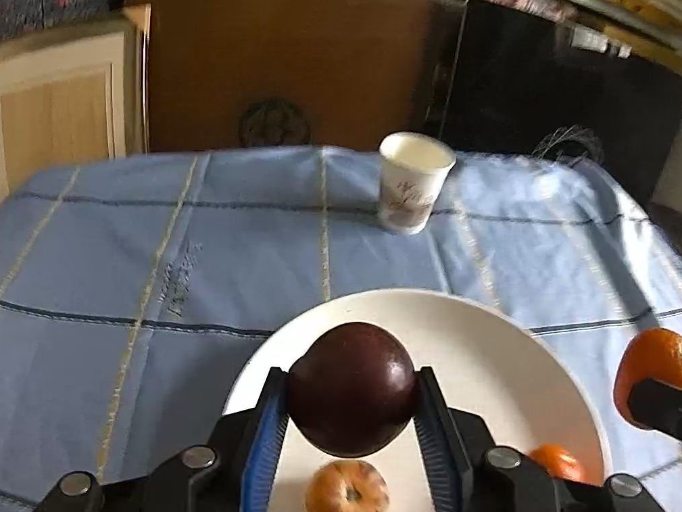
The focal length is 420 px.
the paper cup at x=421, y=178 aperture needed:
61 millimetres
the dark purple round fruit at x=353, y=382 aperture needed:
38 millimetres
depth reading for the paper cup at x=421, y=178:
373 millimetres
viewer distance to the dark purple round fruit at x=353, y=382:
106 millimetres
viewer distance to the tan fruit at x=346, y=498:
201 millimetres
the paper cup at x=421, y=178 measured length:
105 millimetres
